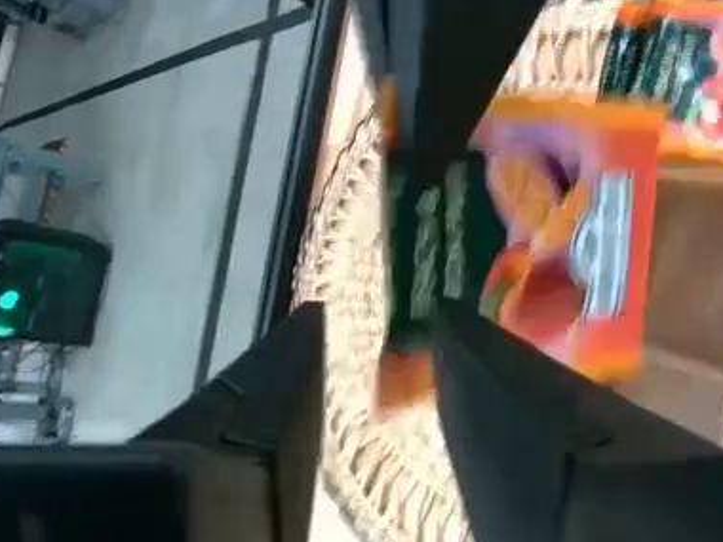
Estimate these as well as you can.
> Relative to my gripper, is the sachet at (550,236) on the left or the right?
right
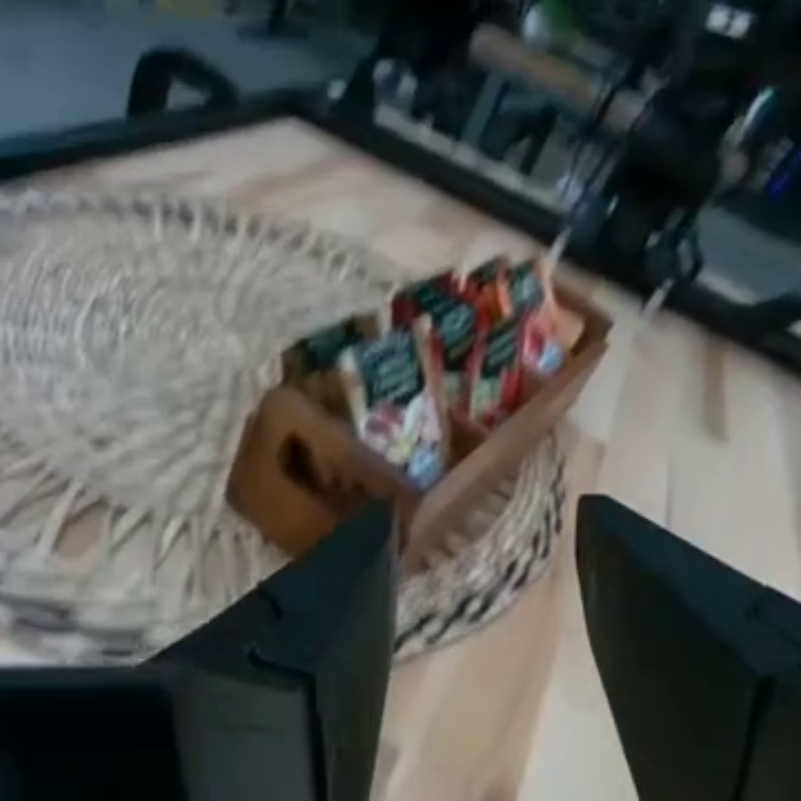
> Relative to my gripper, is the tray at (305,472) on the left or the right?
left
